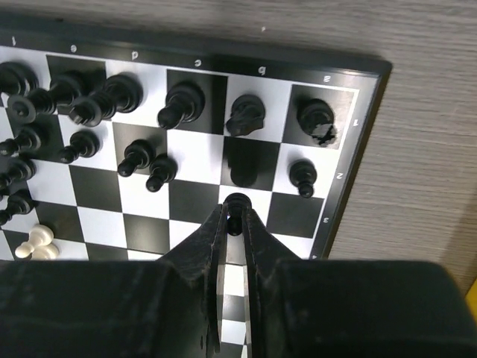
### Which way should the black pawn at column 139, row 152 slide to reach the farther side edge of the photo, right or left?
right

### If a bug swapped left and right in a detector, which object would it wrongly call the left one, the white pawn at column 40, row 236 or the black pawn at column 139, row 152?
the black pawn

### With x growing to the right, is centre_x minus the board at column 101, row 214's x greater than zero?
yes

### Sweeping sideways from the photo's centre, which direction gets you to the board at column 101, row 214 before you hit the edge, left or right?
left

